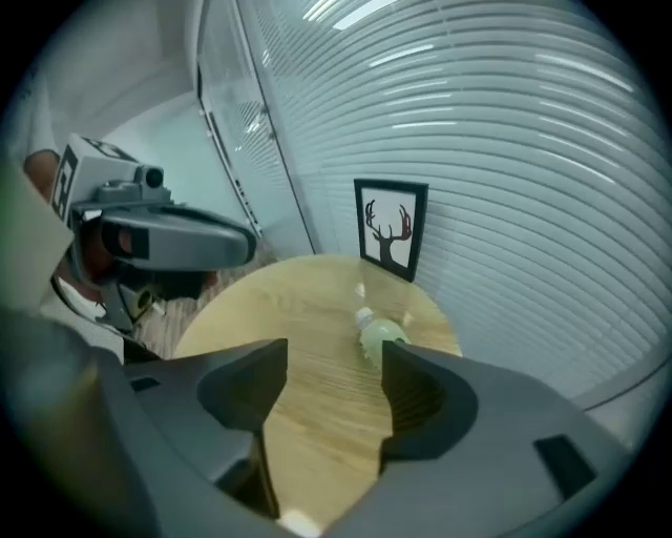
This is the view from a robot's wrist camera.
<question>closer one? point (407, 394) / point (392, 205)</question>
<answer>point (407, 394)</answer>
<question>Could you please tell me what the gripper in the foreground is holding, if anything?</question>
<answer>Nothing; its jaws are open</answer>
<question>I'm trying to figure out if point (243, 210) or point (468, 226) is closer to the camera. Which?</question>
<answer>point (468, 226)</answer>
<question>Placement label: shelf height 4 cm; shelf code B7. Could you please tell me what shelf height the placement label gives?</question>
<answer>The label gives a shelf height of 4 cm.</answer>
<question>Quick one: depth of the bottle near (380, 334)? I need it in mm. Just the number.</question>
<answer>203</answer>
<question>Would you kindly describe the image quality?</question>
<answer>Fisheye view, slightly soft, with dark corners</answer>
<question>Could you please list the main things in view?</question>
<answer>Round wooden table, pale green bottle, framed antler picture, blinds, another handheld gripper</answer>
